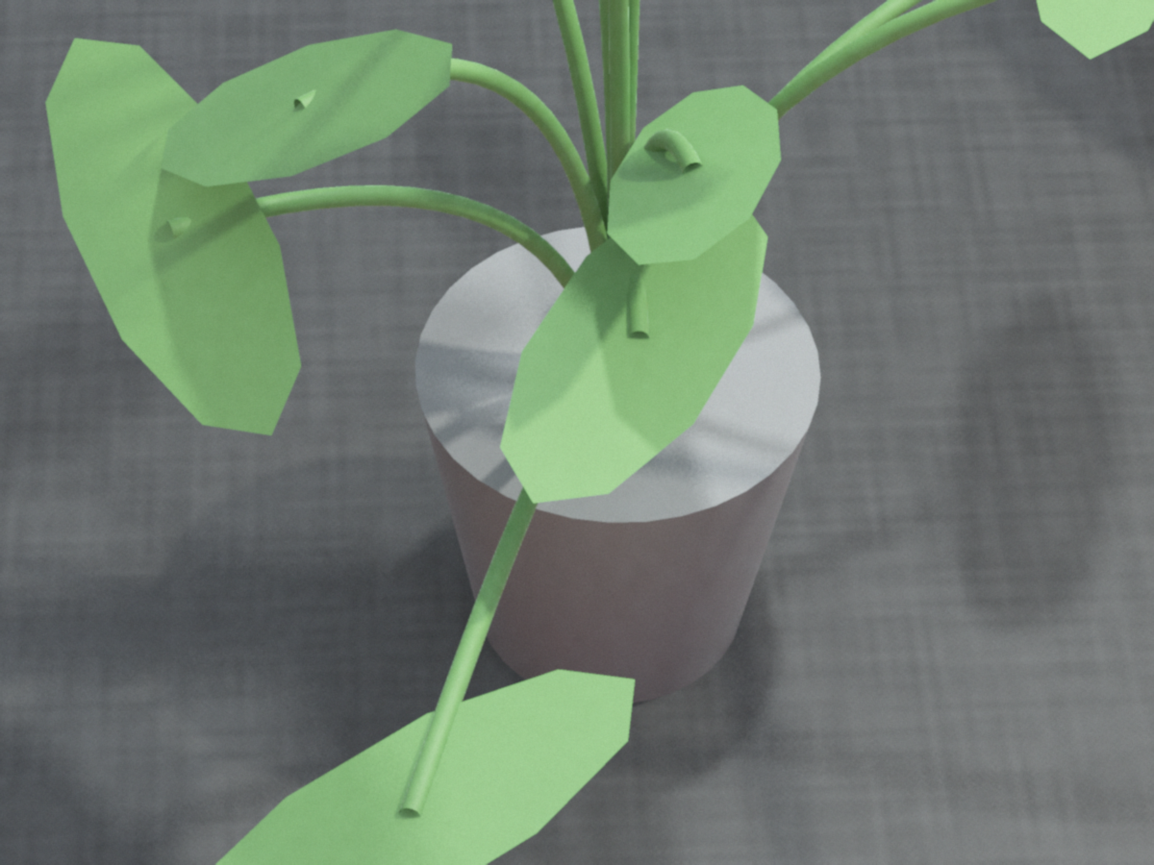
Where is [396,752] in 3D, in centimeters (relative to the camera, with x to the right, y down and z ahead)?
(-3.2, 5.7, 64.6)

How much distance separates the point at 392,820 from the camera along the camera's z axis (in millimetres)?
635

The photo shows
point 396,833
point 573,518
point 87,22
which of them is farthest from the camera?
point 87,22

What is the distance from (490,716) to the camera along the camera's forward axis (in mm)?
650

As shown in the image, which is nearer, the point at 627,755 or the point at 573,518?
the point at 573,518

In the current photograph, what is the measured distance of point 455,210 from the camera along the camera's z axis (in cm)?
71.9

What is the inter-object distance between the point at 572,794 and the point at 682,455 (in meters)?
0.142

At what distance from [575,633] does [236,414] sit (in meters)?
0.141

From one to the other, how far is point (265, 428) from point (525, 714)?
74 millimetres

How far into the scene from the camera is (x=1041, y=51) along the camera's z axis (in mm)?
965

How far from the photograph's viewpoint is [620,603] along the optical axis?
778mm

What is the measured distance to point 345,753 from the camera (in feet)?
2.646

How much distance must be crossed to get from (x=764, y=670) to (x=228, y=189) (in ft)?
0.654

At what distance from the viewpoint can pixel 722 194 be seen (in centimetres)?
66.1

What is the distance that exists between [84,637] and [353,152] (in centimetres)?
17.0

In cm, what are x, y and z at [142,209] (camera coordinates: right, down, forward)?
(-8.3, -4.3, 69.4)

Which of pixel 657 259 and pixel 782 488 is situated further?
pixel 782 488

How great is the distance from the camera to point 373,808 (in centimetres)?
63.8

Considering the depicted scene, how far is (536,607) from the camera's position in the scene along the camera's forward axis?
0.789 meters

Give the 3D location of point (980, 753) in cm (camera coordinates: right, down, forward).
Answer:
(9.0, 7.2, 80.9)

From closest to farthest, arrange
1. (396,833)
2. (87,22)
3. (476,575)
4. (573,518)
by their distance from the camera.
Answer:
(396,833)
(573,518)
(476,575)
(87,22)

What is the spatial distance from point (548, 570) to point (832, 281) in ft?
0.546

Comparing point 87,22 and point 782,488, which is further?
point 87,22
